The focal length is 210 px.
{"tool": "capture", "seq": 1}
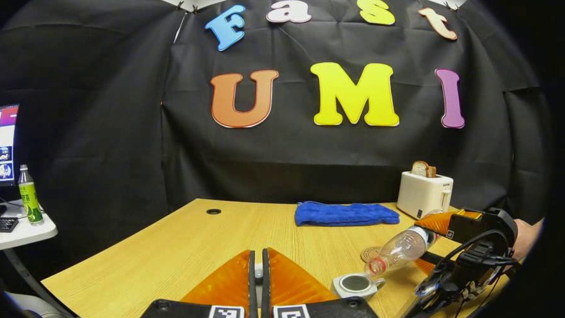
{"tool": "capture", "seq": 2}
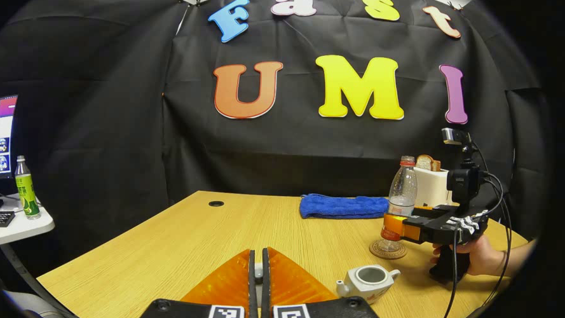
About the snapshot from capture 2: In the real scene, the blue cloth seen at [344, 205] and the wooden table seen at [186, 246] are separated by 467 mm, point to point.
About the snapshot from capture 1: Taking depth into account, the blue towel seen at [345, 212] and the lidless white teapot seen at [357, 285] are 417 mm apart.
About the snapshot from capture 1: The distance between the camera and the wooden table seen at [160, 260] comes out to 297 mm.
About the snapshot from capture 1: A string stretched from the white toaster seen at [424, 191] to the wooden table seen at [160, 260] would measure 720 mm.
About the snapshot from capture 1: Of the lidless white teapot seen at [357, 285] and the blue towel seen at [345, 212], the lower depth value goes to the lidless white teapot.
